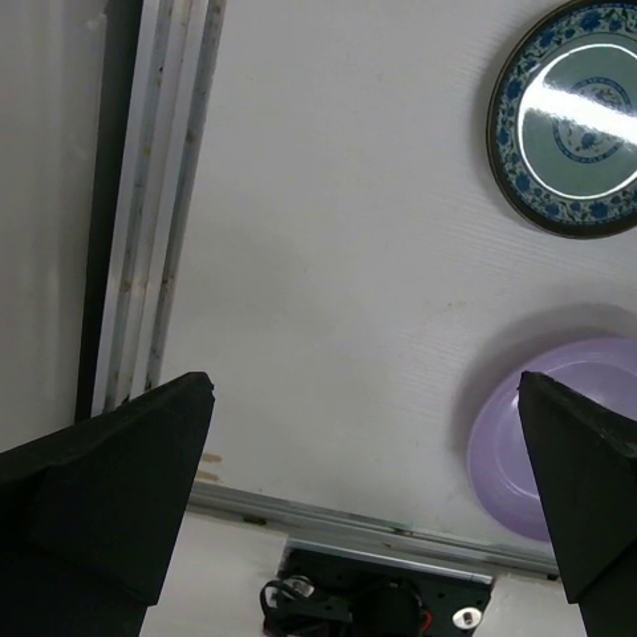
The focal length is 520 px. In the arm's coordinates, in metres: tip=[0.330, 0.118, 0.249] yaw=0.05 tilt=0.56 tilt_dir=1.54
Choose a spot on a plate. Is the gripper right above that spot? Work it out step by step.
Plate: pixel (600, 116)
Where the gripper would land: (358, 241)
Gap right in the picture ≈ 0.163 m
Gap up in the picture ≈ 0.084 m
Picture right, in the arm's axes = (cos(yaw), sin(yaw)) = (cos(0.05), sin(0.05)) = (0.999, 0.050)
Picture up, in the arm's axes = (-sin(yaw), cos(yaw)) = (-0.050, 0.999)
Move = gap right × picture right + gap up × picture up = 0.163 × (0.999, 0.050) + 0.084 × (-0.050, 0.999) = (0.159, 0.092) m
New position = tip + move = (0.330, 0.118) + (0.159, 0.092) = (0.489, 0.210) m
Length of the move = √(0.159² + 0.092²) = 0.184 m
Lined up (within 0.02 m)? 0.184 ≥ 0.02, so no
